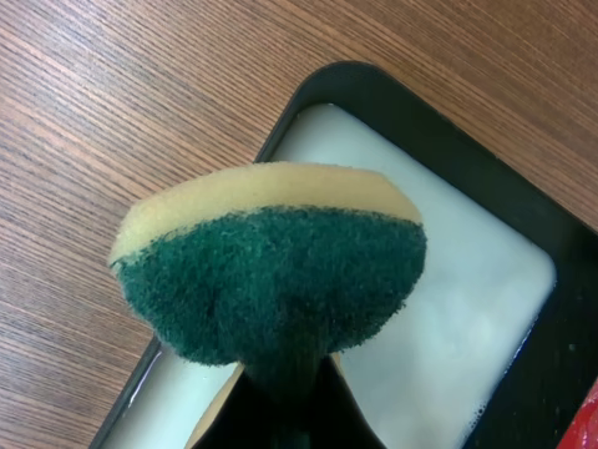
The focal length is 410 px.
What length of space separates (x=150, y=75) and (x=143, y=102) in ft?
0.04

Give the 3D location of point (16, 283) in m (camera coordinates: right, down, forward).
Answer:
(-0.121, 0.025, 0.170)

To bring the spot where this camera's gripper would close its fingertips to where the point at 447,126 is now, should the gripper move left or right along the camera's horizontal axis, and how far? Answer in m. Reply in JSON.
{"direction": "right", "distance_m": 0.060}

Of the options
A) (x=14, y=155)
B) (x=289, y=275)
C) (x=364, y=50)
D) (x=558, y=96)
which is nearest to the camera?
(x=289, y=275)

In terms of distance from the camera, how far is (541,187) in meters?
0.22

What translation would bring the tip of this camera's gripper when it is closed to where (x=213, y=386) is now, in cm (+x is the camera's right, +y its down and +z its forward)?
(-3.8, 4.2, 9.5)

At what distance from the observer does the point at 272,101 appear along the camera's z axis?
0.607 ft

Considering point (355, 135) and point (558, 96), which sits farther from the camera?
point (558, 96)

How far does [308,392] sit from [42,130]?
0.519 ft

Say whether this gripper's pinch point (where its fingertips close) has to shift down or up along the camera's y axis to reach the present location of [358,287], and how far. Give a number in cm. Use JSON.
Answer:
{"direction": "up", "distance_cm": 2.3}

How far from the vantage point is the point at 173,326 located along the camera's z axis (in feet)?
0.22

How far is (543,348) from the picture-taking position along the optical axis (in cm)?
21.0

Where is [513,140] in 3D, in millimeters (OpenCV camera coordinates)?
(113, -44, 213)

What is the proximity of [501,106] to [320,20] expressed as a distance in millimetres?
103

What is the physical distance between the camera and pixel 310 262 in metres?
0.07

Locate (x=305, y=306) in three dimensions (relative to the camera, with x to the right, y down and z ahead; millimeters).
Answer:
(1, 14, 70)

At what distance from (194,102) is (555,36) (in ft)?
0.62

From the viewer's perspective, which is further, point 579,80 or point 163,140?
point 579,80

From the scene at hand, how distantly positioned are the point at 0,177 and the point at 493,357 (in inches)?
9.95

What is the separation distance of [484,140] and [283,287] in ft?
0.59

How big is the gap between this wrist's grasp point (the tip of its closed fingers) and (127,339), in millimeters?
116

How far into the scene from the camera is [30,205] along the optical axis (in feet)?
0.55

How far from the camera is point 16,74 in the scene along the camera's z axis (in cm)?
16.2

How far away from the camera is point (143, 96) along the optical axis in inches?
6.81

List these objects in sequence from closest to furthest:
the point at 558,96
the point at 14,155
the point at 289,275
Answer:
1. the point at 289,275
2. the point at 14,155
3. the point at 558,96

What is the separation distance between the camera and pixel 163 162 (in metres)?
0.18
